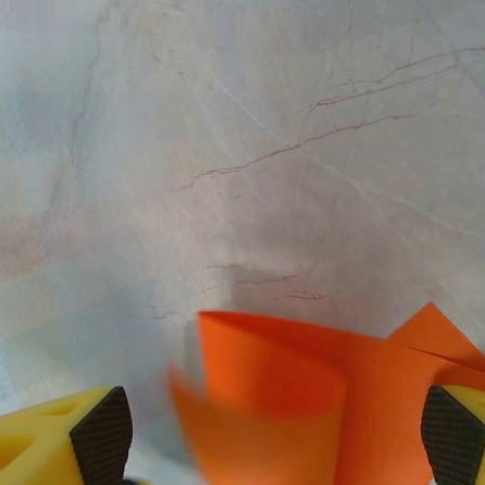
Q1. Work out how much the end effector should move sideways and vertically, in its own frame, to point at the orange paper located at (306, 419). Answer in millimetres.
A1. Right 8 millimetres and down 22 millimetres

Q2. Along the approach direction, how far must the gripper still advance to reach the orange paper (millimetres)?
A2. 17 millimetres

